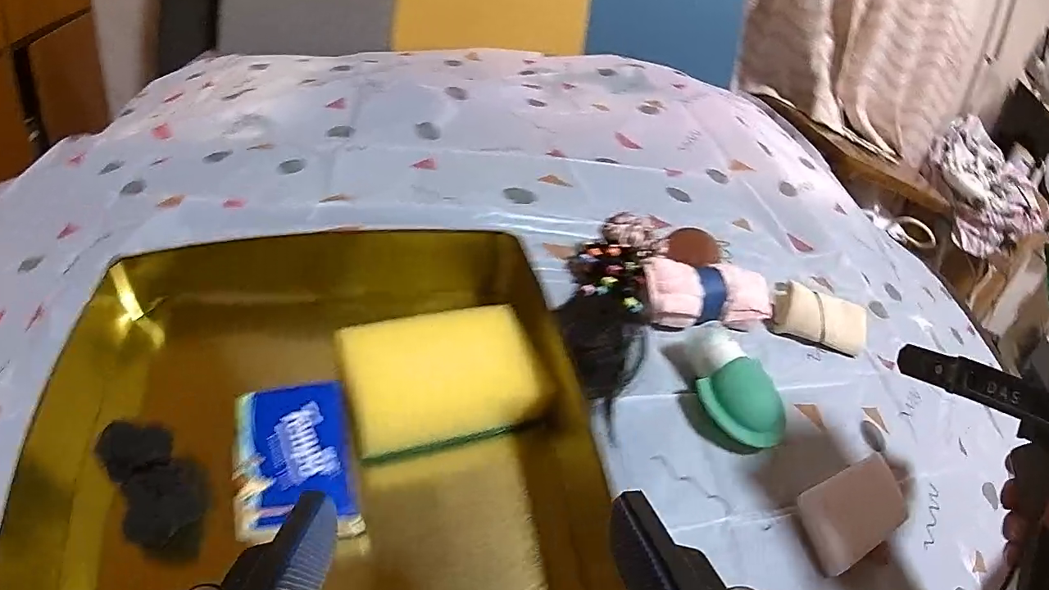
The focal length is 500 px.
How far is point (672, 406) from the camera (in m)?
0.303
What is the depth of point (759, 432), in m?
0.278
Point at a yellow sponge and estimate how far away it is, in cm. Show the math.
Location: (442, 380)
Edges: (348, 398), (535, 360)
Apparent size = sqrt((535 - 348)^2 + (398 - 360)^2) = 191 px
Actual size ≈ 9.9 cm
Distance = focal length * actual size / apparent size = 500 * 9.9 / 191 = 25.9 cm
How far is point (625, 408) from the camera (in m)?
0.296
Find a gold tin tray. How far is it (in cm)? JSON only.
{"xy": [72, 363], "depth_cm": 22.3}
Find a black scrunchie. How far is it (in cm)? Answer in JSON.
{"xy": [154, 483], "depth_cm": 20.4}
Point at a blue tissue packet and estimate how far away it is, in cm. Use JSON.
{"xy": [298, 454], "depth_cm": 21.3}
